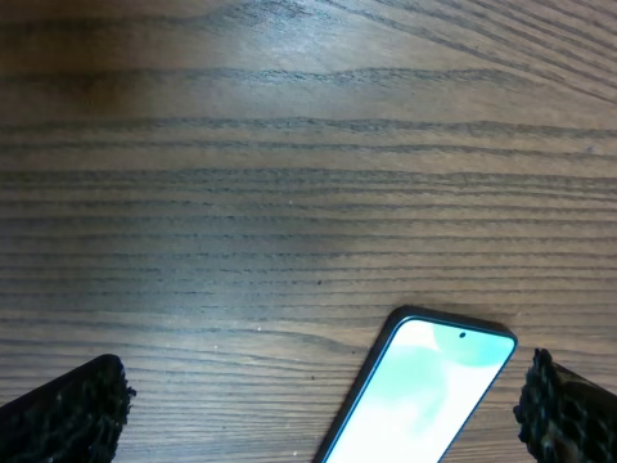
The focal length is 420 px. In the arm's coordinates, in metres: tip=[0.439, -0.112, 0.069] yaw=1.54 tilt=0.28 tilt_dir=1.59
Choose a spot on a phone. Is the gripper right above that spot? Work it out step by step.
Phone: at (440, 354)
Going straight down, the gripper lands at: (275, 238)
Gap right in the image ≈ 0.076 m
Gap up in the image ≈ -0.069 m
Image right, in the arm's axes = (cos(yaw), sin(yaw)) = (cos(1.54), sin(1.54)) = (0.031, 1.000)
Image up, in the arm's axes = (-sin(yaw), cos(yaw)) = (-1.000, 0.031)
Move = gap right * image right + gap up * image up = 0.076 * (0.031, 1.000) + (-0.069) * (-1.000, 0.031) = (0.071, 0.074) m
Target = tip + move = (0.439, -0.112) + (0.071, 0.074) = (0.510, -0.038) m
Distance to move = sqrt(0.071^2 + 0.074^2) = 0.103 m
Lined up (within 0.02 m)? 0.103 >= 0.02, so no
